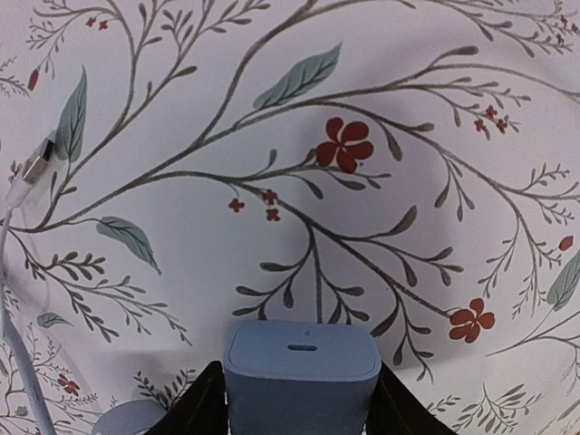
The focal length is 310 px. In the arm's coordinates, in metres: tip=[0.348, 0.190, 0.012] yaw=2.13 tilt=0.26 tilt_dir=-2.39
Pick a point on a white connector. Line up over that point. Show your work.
White connector: pixel (36, 167)
Spot straight below the gripper: (294, 374)
Gap right in the image ≈ -0.090 m
Gap up in the image ≈ 0.073 m
Image right, in the arm's axes = (cos(yaw), sin(yaw)) = (cos(2.13), sin(2.13)) = (-0.531, 0.848)
Image up, in the arm's axes = (-sin(yaw), cos(yaw)) = (-0.848, -0.531)
Move = gap right * image right + gap up * image up = -0.090 * (-0.531, 0.848) + 0.073 * (-0.848, -0.531) = (-0.014, -0.115) m
Target = tip + move = (0.348, 0.190) + (-0.014, -0.115) = (0.334, 0.075) m
Length of the move = sqrt((-0.014)^2 + (-0.115)^2) = 0.116 m
Lined up to begin with (within 0.02 m)? 0.116 >= 0.02, so no
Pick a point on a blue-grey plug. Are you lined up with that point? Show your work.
Blue-grey plug: pixel (301, 348)
Spot straight below the gripper: (294, 374)
Gap right in the image ≈ 0.002 m
Gap up in the image ≈ 0.016 m
Image right, in the arm's axes = (cos(yaw), sin(yaw)) = (cos(2.13), sin(2.13)) = (-0.531, 0.848)
Image up, in the arm's axes = (-sin(yaw), cos(yaw)) = (-0.848, -0.531)
Move = gap right * image right + gap up * image up = 0.002 * (-0.531, 0.848) + 0.016 * (-0.848, -0.531) = (-0.015, -0.007) m
Target = tip + move = (0.348, 0.190) + (-0.015, -0.007) = (0.333, 0.183) m
Length of the move = sqrt((-0.015)^2 + (-0.007)^2) = 0.017 m
Lined up (within 0.02 m)? 0.017 < 0.02, so yes
